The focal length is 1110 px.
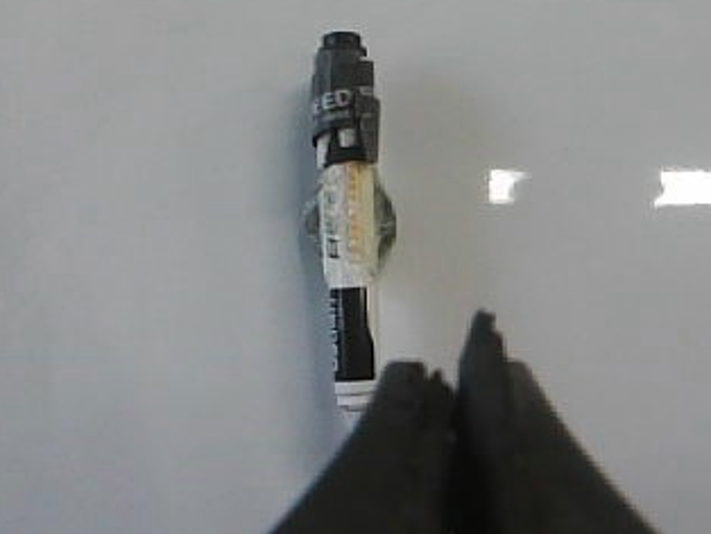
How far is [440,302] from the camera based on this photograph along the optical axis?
36.6cm

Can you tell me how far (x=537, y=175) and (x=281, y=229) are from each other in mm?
87

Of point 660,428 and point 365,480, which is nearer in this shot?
point 365,480

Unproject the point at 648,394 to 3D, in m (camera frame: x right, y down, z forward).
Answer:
(0.096, 0.042, 0.361)

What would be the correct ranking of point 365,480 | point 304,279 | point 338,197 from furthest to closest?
point 304,279 > point 338,197 > point 365,480

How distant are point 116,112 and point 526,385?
0.283 metres

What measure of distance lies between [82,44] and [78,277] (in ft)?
0.251

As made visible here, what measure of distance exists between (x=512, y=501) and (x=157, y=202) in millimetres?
293

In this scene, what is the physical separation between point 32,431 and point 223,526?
0.068 meters

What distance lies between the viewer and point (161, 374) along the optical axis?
37.0 cm

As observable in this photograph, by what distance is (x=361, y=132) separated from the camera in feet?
1.117

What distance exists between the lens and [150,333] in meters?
0.370

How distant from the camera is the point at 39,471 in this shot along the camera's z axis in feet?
1.218

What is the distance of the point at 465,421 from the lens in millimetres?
113

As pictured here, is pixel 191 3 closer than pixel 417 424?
No

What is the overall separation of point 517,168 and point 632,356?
7.3 cm

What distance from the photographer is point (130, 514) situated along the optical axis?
14.56 inches

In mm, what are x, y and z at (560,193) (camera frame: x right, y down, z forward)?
(68, -24, 364)

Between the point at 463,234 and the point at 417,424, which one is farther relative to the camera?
the point at 463,234

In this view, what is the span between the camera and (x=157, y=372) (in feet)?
1.214

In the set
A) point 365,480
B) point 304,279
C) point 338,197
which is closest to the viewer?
point 365,480

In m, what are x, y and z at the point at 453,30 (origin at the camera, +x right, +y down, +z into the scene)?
(0.033, -0.079, 0.367)

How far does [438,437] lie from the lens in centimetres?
10.6
